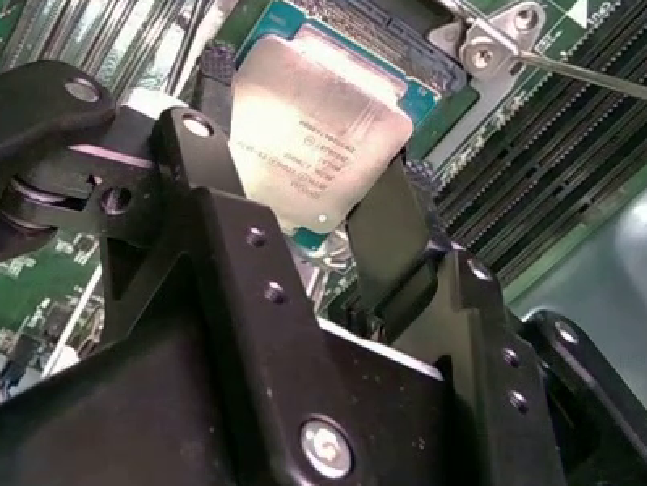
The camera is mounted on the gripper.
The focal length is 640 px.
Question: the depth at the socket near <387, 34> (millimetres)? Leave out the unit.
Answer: 156

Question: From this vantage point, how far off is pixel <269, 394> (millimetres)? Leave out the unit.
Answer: 65

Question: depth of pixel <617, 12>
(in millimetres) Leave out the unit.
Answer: 159

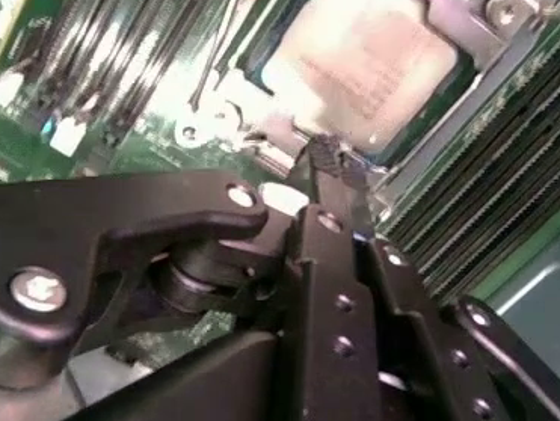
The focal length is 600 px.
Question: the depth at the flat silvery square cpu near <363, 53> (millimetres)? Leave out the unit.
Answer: 165

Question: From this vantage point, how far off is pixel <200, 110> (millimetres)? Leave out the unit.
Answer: 178

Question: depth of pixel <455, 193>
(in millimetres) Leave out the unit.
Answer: 192

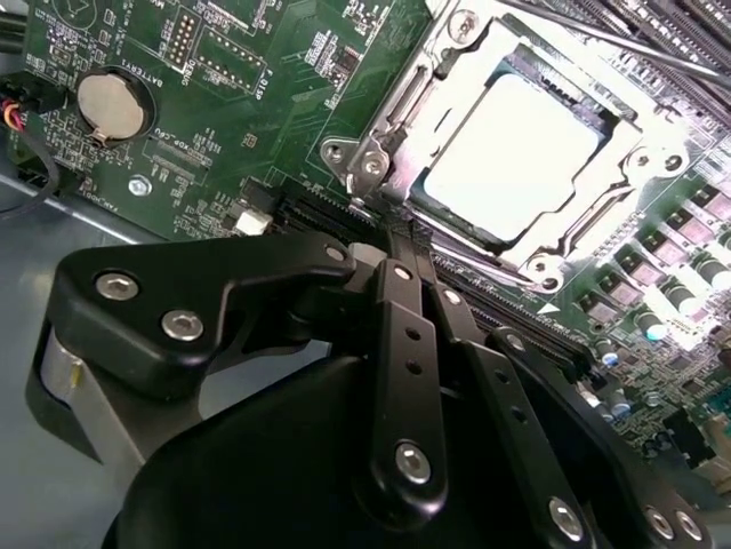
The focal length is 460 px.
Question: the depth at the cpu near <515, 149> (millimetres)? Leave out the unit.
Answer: 137

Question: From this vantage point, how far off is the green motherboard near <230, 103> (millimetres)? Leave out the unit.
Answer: 141

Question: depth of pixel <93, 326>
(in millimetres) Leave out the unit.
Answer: 67

